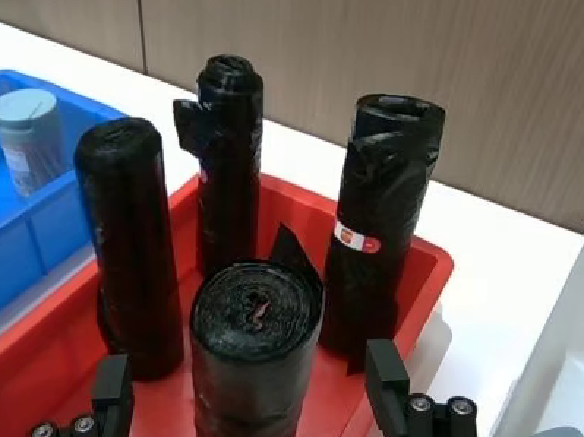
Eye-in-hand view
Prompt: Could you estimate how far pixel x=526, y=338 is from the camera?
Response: 40.7 cm from the camera.

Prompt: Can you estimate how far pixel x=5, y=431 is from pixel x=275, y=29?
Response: My estimate is 39.4 cm.

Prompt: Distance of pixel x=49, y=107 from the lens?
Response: 42.1 cm, roughly.

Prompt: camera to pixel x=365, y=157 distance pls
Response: That's 29.3 cm.

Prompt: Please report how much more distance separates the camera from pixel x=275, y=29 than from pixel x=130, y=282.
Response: Roughly 23.5 cm.

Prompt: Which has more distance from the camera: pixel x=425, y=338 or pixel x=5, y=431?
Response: Pixel x=425, y=338 is farther.

